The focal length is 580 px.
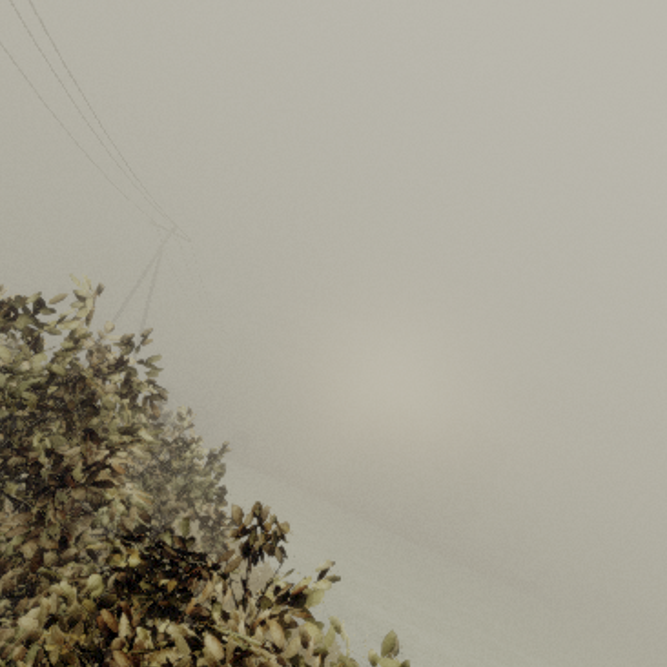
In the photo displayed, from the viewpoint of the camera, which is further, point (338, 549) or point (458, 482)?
point (458, 482)

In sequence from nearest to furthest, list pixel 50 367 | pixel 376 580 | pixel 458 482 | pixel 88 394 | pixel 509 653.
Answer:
pixel 50 367
pixel 88 394
pixel 509 653
pixel 376 580
pixel 458 482

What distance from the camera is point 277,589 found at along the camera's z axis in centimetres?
318

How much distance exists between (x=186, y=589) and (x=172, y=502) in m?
5.54

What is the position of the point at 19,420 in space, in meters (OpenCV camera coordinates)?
(-2.90, 0.76, 5.59)

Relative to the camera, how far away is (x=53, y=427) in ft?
19.1

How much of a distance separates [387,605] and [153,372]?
1961cm

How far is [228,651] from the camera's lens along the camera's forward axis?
2.46 m

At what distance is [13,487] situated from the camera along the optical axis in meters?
5.83

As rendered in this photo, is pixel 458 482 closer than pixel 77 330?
No

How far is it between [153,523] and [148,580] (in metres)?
5.78

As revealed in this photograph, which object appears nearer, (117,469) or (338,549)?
(117,469)

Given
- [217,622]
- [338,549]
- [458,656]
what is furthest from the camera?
[338,549]

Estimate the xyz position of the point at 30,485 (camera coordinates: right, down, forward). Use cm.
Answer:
(-222, 108, 452)

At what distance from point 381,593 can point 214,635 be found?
79.6ft

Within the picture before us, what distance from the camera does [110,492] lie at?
15.9 ft
